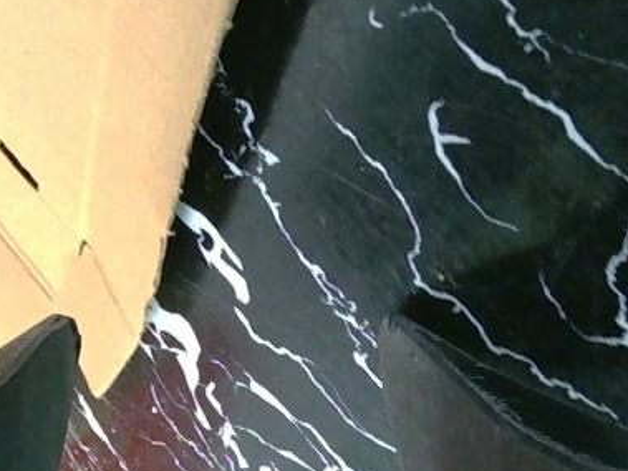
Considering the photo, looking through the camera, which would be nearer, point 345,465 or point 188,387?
point 345,465

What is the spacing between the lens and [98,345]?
9.19 inches

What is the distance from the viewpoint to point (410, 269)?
14.4 centimetres

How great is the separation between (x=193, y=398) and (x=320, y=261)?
0.10 meters

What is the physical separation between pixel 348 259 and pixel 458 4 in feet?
0.21

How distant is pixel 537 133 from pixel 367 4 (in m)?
0.04

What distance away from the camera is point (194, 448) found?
25.1 cm

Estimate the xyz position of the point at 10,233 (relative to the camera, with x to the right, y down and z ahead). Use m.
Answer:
(-0.139, -0.001, 0.284)

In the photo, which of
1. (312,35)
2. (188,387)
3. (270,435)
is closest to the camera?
(312,35)

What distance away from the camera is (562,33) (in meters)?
0.10

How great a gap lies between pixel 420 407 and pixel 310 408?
7.6 cm

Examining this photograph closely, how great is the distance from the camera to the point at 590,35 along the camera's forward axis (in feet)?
0.34

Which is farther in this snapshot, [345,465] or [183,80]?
[345,465]

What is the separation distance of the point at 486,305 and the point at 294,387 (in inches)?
2.96

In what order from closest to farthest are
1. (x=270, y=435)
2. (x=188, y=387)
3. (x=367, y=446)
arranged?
(x=367, y=446)
(x=270, y=435)
(x=188, y=387)

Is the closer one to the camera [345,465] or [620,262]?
[620,262]

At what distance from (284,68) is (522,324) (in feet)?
0.24

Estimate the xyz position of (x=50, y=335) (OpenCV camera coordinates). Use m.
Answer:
(-0.051, 0.020, 0.121)

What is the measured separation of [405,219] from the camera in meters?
0.14

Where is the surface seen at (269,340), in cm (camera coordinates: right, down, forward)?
(-1.3, 3.1, 19.0)

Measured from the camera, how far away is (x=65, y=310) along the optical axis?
0.26 m

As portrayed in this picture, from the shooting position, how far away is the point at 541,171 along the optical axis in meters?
0.12

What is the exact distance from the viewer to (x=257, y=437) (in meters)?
0.22
